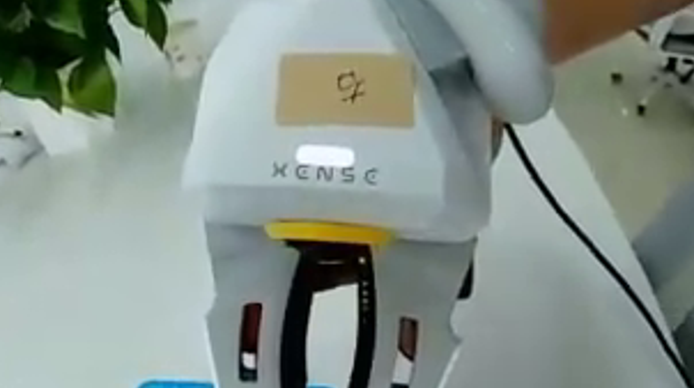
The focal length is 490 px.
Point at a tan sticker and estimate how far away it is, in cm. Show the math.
Location: (327, 88)
Endpoints: (279, 90), (412, 90)
Span in pixels = 412 - 279 = 133 px
Real span ~ 2.5 cm
Distance from the camera = focal length * real span / span in pixels = 490 * 2.5 / 133 = 9.2 cm
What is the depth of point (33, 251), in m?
0.465
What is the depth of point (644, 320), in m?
0.300
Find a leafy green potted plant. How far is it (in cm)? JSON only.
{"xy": [26, 30], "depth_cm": 43.1}
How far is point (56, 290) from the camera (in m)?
0.416
